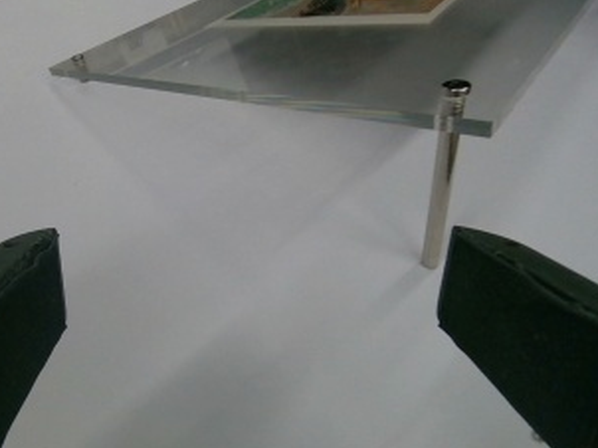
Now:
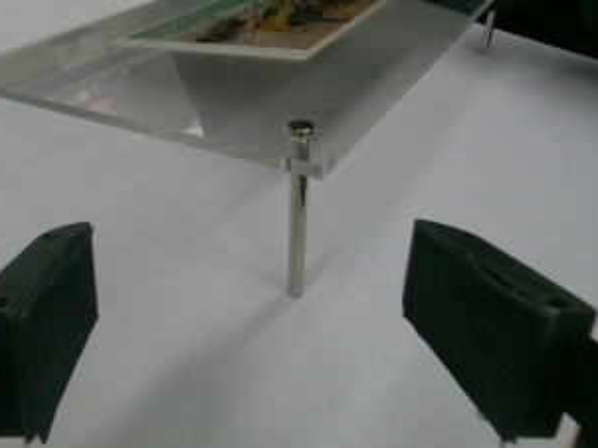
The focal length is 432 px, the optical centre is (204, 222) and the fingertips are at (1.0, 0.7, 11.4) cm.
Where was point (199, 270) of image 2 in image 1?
[324, 242]
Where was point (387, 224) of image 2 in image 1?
[523, 193]
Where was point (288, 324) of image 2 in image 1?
[422, 297]
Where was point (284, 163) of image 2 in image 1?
[439, 124]
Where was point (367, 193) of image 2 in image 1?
[496, 161]
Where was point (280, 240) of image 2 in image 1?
[406, 212]
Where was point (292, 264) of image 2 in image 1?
[429, 233]
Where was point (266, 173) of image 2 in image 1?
[384, 144]
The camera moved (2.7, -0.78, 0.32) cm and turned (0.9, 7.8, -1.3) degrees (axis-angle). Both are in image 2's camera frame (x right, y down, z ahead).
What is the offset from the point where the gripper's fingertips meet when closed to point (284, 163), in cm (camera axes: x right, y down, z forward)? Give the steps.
In image 1: (439, 124)
Lens distortion: small
With the camera's turn undone = (439, 124) rotated by (-0.9, -7.8, 1.3) degrees = (369, 141)
Parallax in x = 369 − 284 = 85 px
Pixels from centre = 369 − 204 = 165 px
Depth = (focal length × move right − pixels from centre × move ahead) / parallax = (432 × 2.7 − 165 × 0.32) / 85 = (1166.4 − 52.8) / 85 = 1113.6 / 85 = 13.1 cm
Right of the camera = (x − centre x) × depth / focal length = (284 − 204) × 13.1 / 432 = 2.4 cm
Down from the camera = (y − centre y) × depth / focal length = (163 − 222) × 13.1 / 432 = -1.8 cm
From the fingertips = (right, down, depth) − fingertips = (2.4, -1.8, 13.1) − (1.0, 0.7, 11.4) = (1.4, -2.5, 1.7) cm
Between the fingers? no
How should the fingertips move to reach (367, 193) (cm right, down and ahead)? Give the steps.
In image 1: (496, 161)
Lens distortion: small
With the camera's turn undone = (496, 161) rotated by (-0.9, -7.8, 1.3) degrees = (418, 178)
Parallax in x = 418 − 367 = 51 px
Pixels from centre = 418 − 204 = 214 px
Depth = (focal length × move right − pixels from centre × move ahead) / parallax = (432 × 2.7 − 214 × 0.32) / 51 = (1166.4 − 68.48) / 51 = 1097.92 / 51 = 21.5 cm
Right of the camera = (x − centre x) × depth / focal length = (367 − 204) × 21.5 / 432 = 8.1 cm
Down from the camera = (y − centre y) × depth / focal length = (193 − 222) × 21.5 / 432 = -1.4 cm
From the fingertips = (right, down, depth) − fingertips = (8.1, -1.4, 21.5) − (1.0, 0.7, 11.4) = (7.1, -2.1, 10.1) cm
Between the fingers? no
